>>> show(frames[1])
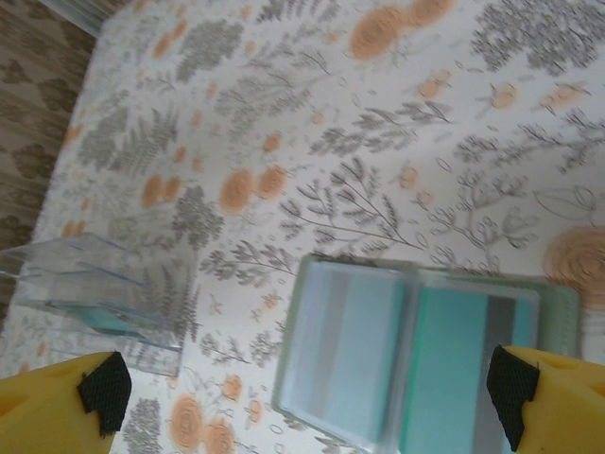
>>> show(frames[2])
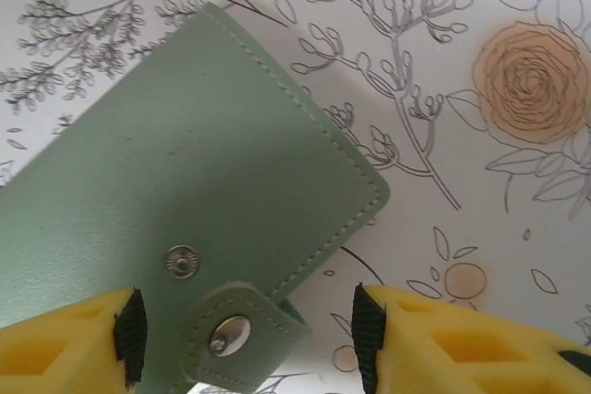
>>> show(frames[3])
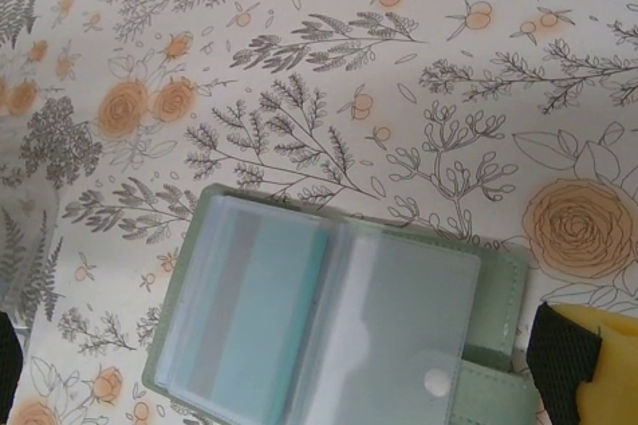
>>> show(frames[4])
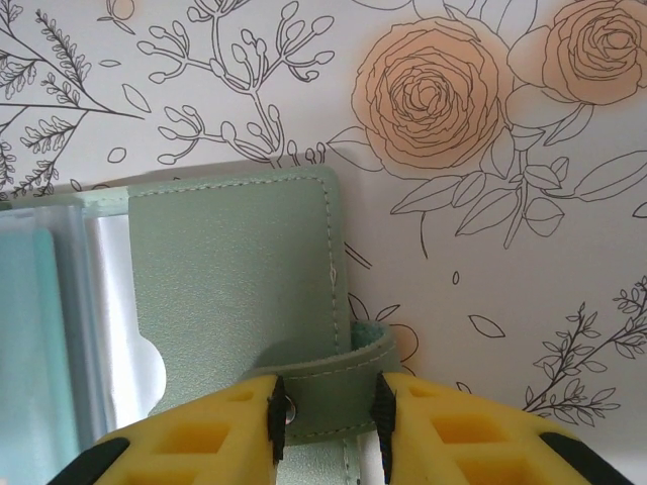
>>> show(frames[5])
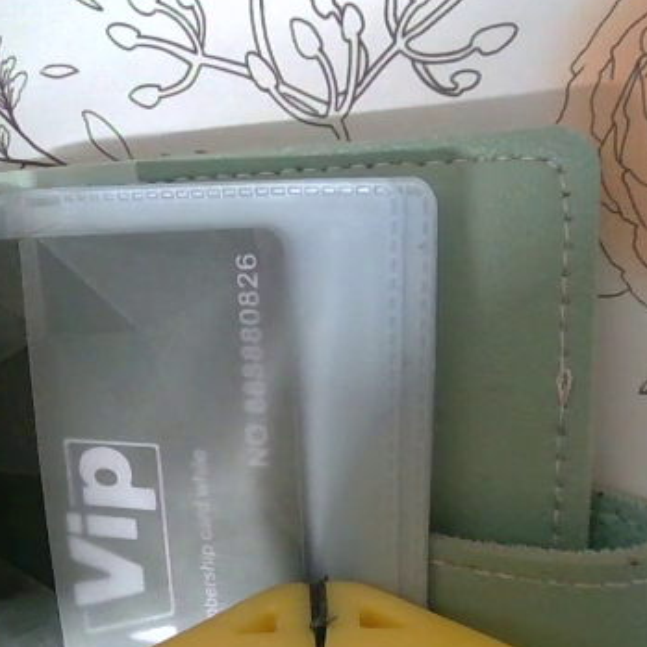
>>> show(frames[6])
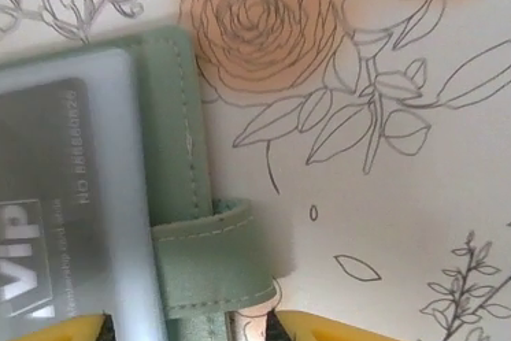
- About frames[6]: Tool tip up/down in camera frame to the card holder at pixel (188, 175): up
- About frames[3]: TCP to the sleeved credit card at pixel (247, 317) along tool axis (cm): 11
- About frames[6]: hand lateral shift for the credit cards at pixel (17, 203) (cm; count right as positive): -4
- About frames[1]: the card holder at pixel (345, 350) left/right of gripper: right
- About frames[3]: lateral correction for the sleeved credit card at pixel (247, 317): left
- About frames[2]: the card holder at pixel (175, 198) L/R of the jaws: left
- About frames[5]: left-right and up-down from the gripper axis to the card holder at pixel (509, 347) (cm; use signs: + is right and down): 2, -4
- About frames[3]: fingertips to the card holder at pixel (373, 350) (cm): 13
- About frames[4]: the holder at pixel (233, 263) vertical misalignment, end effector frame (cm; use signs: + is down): -2
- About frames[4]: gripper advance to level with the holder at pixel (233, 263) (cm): 2
